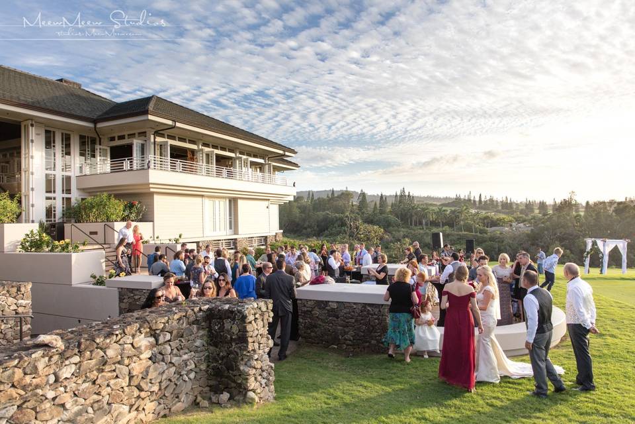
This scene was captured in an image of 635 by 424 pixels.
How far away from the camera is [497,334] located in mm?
7945

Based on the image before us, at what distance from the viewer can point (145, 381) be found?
5.34 metres

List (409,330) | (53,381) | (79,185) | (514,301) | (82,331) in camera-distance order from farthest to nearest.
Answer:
1. (79,185)
2. (514,301)
3. (409,330)
4. (82,331)
5. (53,381)

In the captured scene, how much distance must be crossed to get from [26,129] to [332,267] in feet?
49.4

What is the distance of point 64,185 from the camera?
1936cm

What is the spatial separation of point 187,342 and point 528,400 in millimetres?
5198

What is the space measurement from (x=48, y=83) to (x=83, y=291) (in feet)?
53.1

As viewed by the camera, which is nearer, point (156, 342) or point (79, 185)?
point (156, 342)

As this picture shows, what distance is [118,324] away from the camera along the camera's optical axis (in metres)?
5.30

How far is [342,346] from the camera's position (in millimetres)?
8586

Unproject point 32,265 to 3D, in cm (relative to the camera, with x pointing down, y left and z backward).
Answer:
(168, 888, -1242)

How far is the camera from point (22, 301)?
33.3 ft

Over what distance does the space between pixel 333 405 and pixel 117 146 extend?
20509 millimetres

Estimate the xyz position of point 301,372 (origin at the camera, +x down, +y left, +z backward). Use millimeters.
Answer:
(2980, 301, -7414)

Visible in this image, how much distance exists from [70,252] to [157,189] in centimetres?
787

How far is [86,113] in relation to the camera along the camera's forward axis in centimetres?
1984

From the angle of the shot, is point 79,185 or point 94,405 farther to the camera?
point 79,185

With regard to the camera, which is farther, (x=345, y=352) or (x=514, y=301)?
(x=514, y=301)

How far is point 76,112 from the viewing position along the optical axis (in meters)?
19.0

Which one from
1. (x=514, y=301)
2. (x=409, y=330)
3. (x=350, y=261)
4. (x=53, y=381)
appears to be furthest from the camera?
(x=350, y=261)

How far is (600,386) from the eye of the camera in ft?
21.1

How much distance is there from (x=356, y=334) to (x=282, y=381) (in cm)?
209

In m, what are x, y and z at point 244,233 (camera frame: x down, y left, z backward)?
(1.44, 4.89, -26.70)
